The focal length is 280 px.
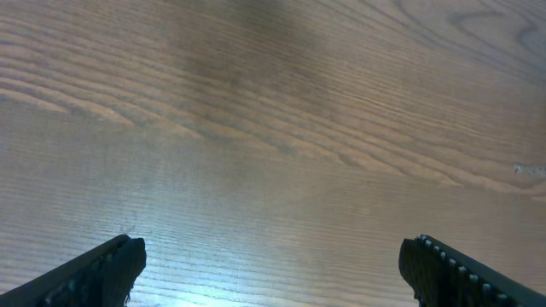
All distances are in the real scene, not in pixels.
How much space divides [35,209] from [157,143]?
12.8cm

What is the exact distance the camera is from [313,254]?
340 millimetres

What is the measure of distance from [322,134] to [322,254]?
15.0 centimetres

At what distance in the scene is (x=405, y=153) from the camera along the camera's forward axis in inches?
15.05

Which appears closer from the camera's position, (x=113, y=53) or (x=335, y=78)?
(x=113, y=53)

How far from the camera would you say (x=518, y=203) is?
43.6cm

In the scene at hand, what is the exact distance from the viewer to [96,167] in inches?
11.07

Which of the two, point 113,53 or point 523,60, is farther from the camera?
point 523,60

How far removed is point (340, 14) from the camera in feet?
1.193

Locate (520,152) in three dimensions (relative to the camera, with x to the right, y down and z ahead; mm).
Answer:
(397, -3, 442)

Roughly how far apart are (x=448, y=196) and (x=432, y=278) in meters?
0.380

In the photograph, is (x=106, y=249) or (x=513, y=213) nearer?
(x=106, y=249)

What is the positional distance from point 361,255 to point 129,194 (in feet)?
0.943

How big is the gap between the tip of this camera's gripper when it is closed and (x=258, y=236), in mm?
237

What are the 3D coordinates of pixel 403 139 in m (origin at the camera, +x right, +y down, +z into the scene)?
(0.177, -0.020, 0.382)

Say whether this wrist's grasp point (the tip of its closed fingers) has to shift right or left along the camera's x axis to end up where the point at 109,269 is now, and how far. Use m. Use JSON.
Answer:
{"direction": "left", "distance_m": 0.046}

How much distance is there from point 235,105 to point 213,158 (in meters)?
0.066

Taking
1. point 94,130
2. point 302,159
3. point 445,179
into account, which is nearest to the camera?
point 94,130

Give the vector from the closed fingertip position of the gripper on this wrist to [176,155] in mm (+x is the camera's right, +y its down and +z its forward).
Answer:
(-107, -32, 207)

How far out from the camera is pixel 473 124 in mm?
418

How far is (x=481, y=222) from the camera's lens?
0.415 meters

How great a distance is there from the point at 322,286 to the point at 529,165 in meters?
0.398

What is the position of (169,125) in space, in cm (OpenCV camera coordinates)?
(-11.5, -3.1, 30.1)

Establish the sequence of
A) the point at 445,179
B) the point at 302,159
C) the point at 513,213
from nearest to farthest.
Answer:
the point at 302,159 → the point at 445,179 → the point at 513,213

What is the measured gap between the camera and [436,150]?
397 millimetres

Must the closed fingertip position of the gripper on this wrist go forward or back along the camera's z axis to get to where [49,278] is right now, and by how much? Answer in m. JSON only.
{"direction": "back", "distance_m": 0.034}

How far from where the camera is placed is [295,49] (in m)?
0.345
